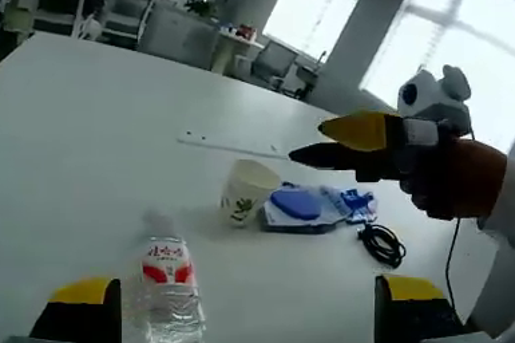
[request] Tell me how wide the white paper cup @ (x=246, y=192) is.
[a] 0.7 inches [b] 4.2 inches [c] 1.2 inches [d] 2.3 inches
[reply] d
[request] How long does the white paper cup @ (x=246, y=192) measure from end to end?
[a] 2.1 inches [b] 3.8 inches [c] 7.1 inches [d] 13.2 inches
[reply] b
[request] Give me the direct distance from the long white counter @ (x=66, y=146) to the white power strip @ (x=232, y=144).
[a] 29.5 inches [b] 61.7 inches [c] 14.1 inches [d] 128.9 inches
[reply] c
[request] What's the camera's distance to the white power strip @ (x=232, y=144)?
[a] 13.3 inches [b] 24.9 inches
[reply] b
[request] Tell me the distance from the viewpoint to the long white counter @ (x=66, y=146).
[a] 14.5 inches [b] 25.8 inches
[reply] a
